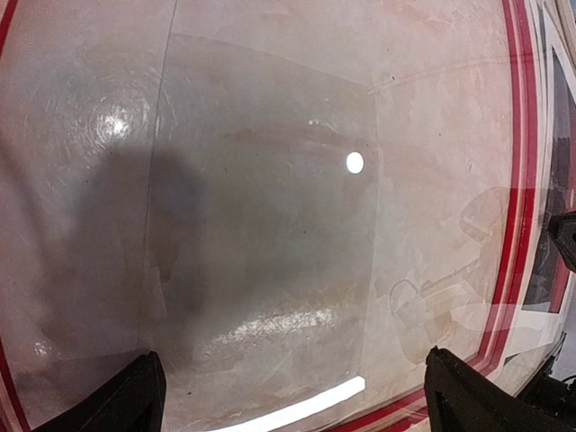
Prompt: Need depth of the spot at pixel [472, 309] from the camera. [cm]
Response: Approx. 19.4 cm

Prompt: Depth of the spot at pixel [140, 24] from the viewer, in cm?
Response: Approx. 8.0 cm

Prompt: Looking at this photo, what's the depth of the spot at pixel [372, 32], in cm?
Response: Approx. 12.2 cm

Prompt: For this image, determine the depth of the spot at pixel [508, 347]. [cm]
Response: Approx. 23.3 cm

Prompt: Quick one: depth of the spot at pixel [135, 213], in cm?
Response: Approx. 8.9 cm

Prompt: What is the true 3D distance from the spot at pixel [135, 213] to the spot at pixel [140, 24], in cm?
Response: Approx. 6.0 cm

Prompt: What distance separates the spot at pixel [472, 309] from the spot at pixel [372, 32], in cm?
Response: Approx. 18.9 cm

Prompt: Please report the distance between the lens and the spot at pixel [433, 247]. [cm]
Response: Approx. 15.8 cm

